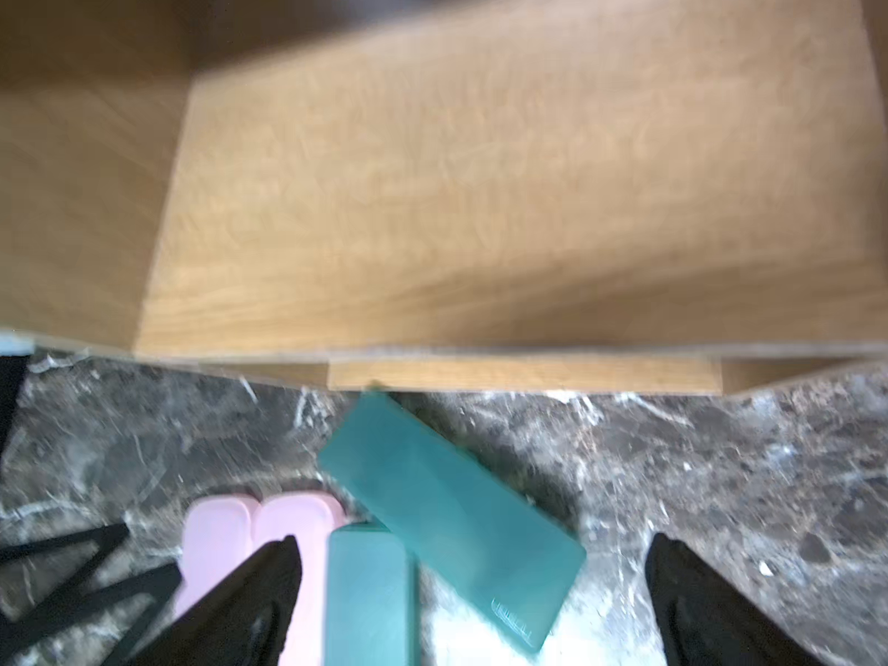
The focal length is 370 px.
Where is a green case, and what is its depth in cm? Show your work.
Location: (468, 525)
Endpoints: (346, 420), (560, 605)
Size in pixels = √((560 − 346)² + (605 − 420)²) = 283 px
Physical size ≈ 18.7 cm
Distance = focal length × physical size ÷ size in pixels = 370 × 18.7 ÷ 283 = 24.4 cm
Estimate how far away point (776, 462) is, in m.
0.244
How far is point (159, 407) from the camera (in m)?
0.416
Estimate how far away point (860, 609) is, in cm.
21.8
